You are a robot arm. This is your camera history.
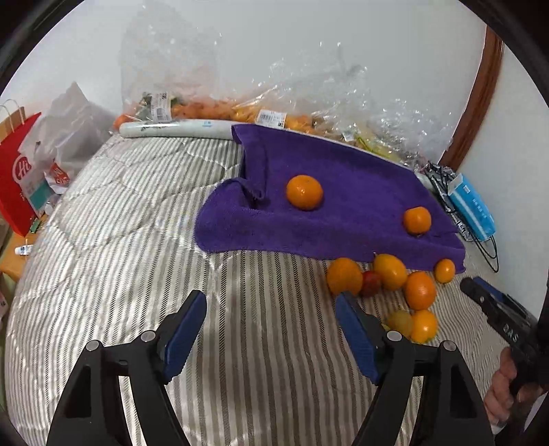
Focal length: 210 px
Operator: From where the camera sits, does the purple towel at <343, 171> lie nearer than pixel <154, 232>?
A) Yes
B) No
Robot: B
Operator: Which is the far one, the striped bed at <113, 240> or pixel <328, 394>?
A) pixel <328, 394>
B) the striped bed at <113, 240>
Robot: B
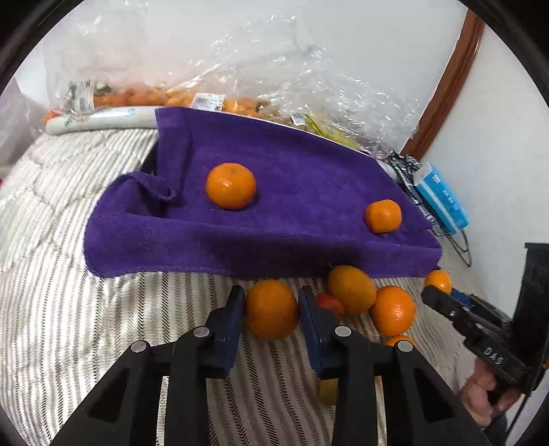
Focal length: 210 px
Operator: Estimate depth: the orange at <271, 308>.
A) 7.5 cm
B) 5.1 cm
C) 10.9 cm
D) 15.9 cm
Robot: C
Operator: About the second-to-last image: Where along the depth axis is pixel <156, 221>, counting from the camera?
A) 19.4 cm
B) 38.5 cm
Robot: A
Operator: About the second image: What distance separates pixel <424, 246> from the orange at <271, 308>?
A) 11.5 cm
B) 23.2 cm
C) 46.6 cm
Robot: B
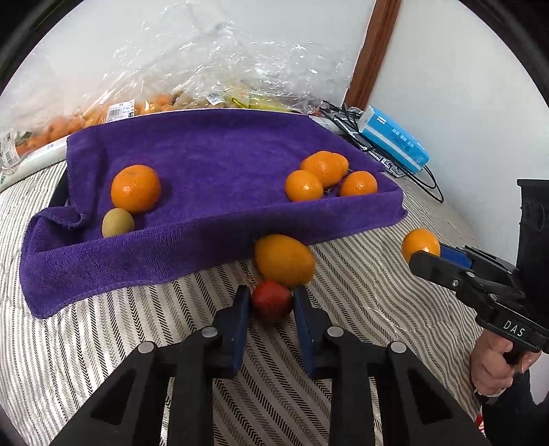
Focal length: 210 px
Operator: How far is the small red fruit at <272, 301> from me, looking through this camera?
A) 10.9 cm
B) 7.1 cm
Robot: A
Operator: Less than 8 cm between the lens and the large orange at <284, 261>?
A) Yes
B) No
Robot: B
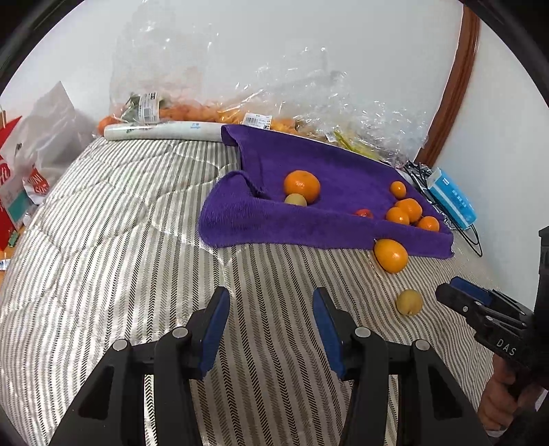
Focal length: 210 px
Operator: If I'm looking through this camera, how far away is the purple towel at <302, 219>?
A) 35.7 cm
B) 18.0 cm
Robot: B
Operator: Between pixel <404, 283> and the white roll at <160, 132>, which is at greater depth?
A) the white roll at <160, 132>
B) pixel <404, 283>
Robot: A
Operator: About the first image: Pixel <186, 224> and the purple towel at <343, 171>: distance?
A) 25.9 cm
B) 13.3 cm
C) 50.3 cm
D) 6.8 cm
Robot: A
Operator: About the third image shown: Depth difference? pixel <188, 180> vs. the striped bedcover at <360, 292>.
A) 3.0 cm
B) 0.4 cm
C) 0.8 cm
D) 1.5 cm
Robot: A
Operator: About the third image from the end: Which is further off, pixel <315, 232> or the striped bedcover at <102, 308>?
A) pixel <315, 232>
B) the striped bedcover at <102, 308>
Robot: A
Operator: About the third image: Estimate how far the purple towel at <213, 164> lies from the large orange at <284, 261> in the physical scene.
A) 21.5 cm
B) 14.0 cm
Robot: B
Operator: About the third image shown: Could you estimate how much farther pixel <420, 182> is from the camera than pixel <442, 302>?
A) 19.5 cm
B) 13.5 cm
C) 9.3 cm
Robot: A
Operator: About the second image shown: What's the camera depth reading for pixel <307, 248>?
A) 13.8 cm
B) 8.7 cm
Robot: A
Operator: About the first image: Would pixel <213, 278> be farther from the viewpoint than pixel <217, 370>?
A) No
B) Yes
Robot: B
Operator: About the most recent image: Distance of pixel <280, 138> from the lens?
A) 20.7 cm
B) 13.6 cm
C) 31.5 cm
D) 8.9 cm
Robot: C
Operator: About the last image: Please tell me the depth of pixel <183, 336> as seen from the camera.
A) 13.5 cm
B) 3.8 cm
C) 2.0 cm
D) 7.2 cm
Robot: D
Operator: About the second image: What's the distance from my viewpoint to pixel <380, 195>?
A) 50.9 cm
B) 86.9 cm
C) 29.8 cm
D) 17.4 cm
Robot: C
